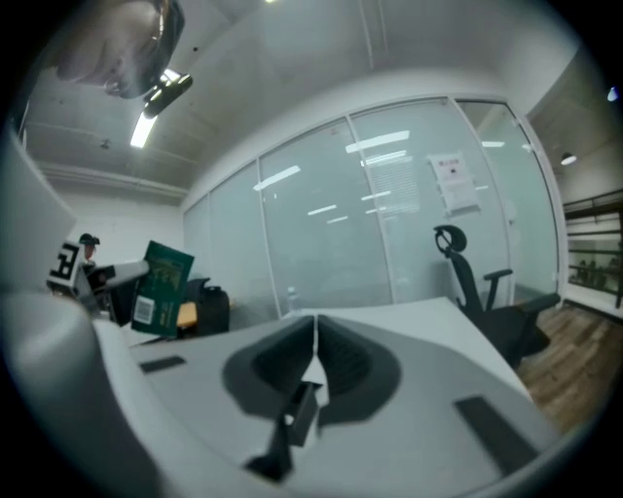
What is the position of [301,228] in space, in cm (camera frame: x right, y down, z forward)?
(-12.4, -17.5, 129.2)

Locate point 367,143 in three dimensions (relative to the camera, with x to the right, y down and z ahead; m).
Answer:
(0.444, -0.886, 1.046)

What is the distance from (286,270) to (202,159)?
270.6cm

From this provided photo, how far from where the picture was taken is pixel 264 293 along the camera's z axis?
58.23 inches

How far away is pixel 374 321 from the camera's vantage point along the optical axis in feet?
2.08

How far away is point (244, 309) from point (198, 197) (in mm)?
2046

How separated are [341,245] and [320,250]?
0.590 ft

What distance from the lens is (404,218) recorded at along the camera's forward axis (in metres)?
0.97

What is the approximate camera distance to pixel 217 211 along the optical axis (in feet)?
5.95

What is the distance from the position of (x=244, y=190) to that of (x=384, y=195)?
151.8 cm

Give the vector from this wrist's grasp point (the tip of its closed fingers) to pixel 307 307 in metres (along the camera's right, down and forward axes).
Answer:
(-0.067, 0.504, 1.178)

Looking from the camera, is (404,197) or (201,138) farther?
(201,138)

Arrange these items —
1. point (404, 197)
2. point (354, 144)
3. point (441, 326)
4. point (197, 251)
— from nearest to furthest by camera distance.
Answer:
point (441, 326)
point (404, 197)
point (354, 144)
point (197, 251)

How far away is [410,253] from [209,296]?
1.38m

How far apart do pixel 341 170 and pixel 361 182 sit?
0.682ft

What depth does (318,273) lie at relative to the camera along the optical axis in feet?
4.05

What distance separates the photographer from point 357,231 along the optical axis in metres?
1.10

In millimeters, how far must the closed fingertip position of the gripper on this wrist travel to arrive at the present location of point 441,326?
641

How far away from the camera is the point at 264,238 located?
57.33 inches

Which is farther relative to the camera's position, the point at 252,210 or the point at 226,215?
the point at 226,215

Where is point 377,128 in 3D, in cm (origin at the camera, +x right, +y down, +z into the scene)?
(53.9, -103.3, 100.3)

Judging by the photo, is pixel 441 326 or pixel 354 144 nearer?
pixel 441 326

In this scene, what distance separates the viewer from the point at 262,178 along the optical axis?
147.4 cm

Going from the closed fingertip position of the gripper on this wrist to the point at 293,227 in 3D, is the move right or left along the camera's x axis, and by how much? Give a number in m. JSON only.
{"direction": "left", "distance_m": 0.192}

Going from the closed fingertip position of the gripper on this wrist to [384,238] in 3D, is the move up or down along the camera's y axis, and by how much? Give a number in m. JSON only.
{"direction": "up", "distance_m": 0.118}

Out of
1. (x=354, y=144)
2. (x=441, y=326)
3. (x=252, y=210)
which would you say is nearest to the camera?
(x=441, y=326)

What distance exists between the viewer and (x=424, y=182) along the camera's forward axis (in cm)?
89.4
